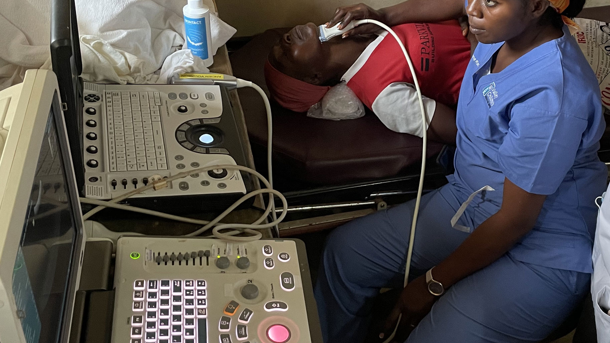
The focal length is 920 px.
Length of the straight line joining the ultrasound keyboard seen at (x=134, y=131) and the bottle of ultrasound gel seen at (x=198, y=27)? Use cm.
roughly 36 centimetres

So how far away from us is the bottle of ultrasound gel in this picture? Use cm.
roughly 216 centimetres

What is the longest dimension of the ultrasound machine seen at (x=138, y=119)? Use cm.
roughly 48 centimetres

